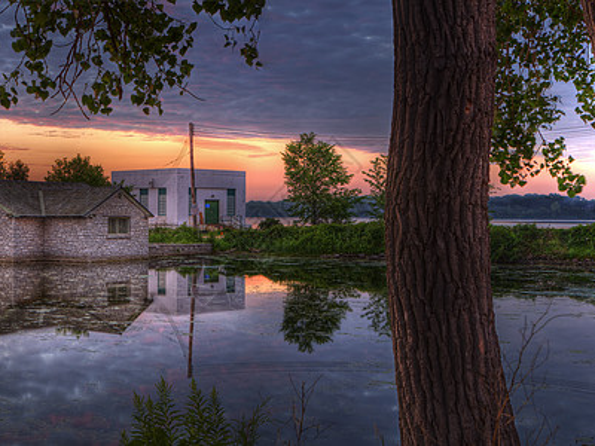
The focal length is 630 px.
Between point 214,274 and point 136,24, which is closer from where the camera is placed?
point 136,24

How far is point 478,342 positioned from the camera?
3.22 meters

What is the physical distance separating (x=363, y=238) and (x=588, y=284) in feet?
45.9

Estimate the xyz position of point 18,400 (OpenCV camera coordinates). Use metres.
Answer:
(-3.51, 2.23, 7.82)

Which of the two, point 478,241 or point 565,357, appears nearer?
point 478,241

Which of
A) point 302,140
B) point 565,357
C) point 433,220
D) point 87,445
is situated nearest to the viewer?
point 433,220

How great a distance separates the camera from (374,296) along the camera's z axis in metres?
18.2

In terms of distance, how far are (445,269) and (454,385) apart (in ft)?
1.93

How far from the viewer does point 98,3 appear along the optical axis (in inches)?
195

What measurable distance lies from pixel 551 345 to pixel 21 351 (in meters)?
9.38

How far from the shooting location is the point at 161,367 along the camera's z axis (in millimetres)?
9574

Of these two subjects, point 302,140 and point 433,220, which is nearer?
point 433,220

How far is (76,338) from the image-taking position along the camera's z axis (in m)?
11.9

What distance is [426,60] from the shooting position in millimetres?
3082

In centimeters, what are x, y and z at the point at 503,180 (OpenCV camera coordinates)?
(202, -42, 628)

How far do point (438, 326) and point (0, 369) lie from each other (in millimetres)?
8229

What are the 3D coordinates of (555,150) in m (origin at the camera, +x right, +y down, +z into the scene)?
(2.39, -0.67, 5.95)

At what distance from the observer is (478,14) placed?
313cm

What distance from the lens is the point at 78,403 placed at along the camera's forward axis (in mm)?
7765

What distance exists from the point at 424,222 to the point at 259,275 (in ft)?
70.4

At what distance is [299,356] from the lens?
10499 millimetres

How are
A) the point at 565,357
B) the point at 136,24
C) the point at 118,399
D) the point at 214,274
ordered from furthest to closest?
the point at 214,274, the point at 565,357, the point at 118,399, the point at 136,24

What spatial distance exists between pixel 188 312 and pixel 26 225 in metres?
17.8
